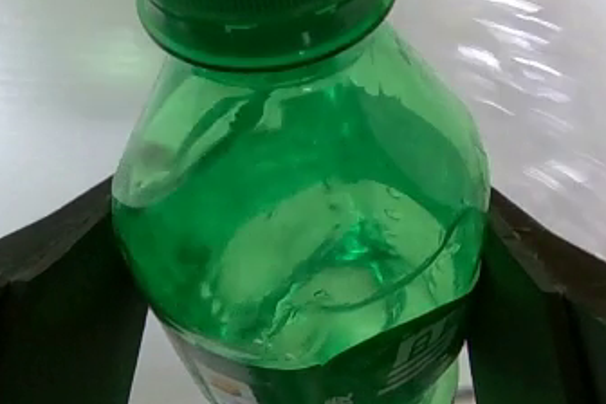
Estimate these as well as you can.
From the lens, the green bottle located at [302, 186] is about 0.097m away.
